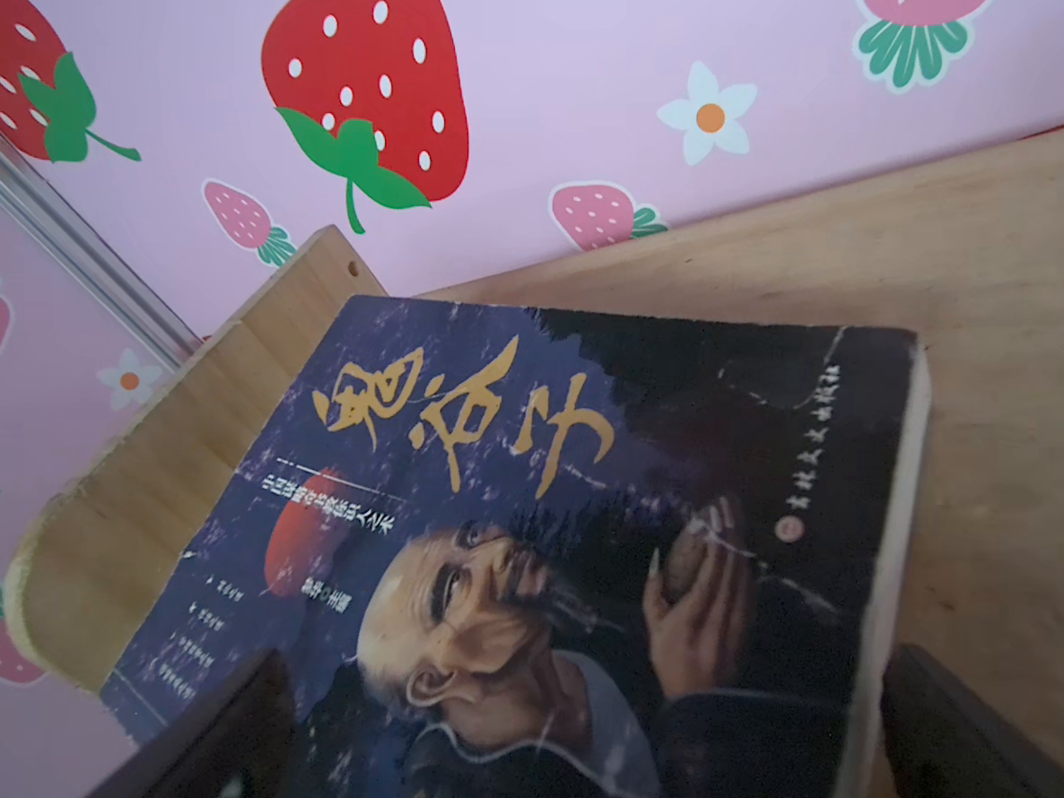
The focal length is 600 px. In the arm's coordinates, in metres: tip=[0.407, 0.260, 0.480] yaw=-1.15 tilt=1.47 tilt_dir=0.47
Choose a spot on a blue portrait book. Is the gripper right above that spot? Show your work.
Blue portrait book: pixel (575, 507)
Where the gripper would land: (659, 776)
Offset right in the picture ≈ -0.016 m
Offset up in the picture ≈ 0.062 m
Picture right, in the arm's axes = (cos(yaw), sin(yaw)) = (cos(-1.15), sin(-1.15)) = (0.408, -0.913)
Picture up, in the arm's axes = (-sin(yaw), cos(yaw)) = (0.913, 0.408)
Move = offset right × picture right + offset up × picture up = -0.016 × (0.408, -0.913) + 0.062 × (0.913, 0.408) = (0.050, 0.040) m
Goal = tip + move = (0.407, 0.260) + (0.050, 0.040) = (0.457, 0.300) m
Distance to move = √(0.050² + 0.040²) = 0.064 m
Lined up (within 0.02 m)? 0.064 ≥ 0.02, so no
